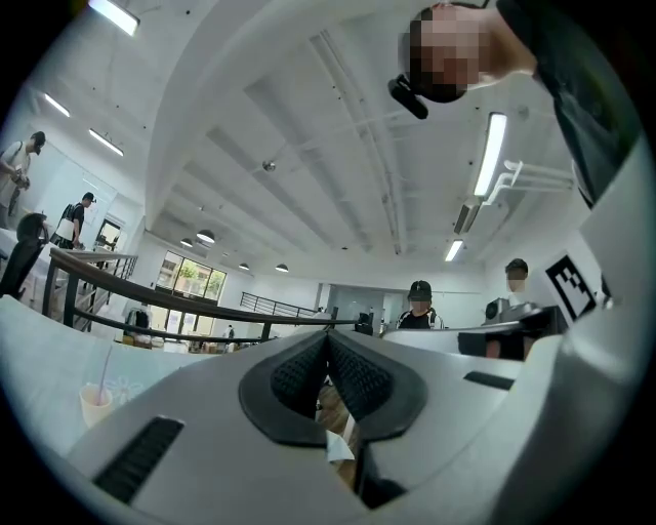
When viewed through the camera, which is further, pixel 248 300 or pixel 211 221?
pixel 248 300

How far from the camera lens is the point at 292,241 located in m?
6.415

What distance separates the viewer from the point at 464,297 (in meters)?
3.890

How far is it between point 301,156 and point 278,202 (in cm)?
200.5

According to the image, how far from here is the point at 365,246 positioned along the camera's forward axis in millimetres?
5678

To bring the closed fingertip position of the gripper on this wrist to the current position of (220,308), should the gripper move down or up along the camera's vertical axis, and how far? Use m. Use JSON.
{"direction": "down", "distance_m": 0.304}

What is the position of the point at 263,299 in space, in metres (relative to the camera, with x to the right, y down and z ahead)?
(-3.024, 2.058, 7.071)

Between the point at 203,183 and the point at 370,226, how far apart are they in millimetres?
4912

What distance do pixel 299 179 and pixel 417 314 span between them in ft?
11.131

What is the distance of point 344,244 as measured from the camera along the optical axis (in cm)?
620.1

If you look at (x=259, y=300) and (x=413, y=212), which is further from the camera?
(x=259, y=300)

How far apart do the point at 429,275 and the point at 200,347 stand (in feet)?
33.923

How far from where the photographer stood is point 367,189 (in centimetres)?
310.9

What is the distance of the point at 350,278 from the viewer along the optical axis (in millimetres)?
5880

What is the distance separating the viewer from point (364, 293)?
21.757 ft

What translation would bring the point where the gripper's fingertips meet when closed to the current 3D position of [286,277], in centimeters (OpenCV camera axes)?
(-186.6, 86.9, 695.4)

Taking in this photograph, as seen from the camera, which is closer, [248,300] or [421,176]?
[421,176]

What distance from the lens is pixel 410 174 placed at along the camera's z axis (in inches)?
93.47

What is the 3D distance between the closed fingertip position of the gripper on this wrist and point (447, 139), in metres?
2.927

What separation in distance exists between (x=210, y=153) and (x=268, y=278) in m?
5.905

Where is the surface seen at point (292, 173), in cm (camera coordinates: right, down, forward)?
(-73.9, -185.2, 312.5)

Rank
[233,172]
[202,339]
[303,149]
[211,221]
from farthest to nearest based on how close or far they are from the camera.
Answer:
[211,221] → [233,172] → [303,149] → [202,339]

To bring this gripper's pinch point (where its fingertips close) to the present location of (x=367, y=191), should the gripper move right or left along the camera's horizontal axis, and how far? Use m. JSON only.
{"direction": "right", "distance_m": 0.895}

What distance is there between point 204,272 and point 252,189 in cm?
540.7

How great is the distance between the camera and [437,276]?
4.504 m

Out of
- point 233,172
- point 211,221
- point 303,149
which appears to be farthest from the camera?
point 211,221

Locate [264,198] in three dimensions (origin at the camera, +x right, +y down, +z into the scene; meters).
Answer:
(-1.748, -1.695, 4.090)
